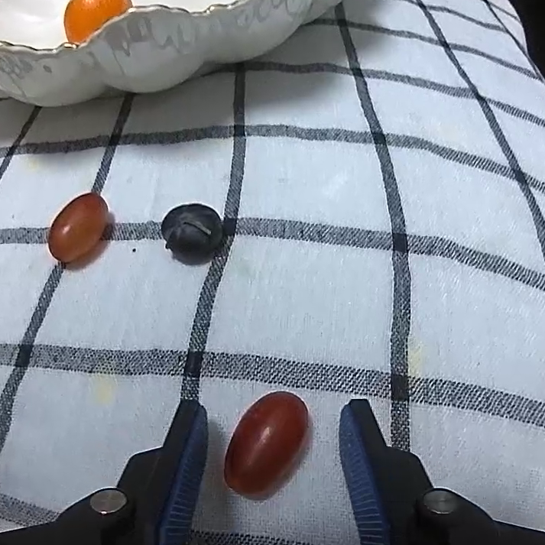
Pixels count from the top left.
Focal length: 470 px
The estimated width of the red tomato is 0.8 in.
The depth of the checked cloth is 6.4 in.
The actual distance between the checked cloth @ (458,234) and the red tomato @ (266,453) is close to 4.1 in.
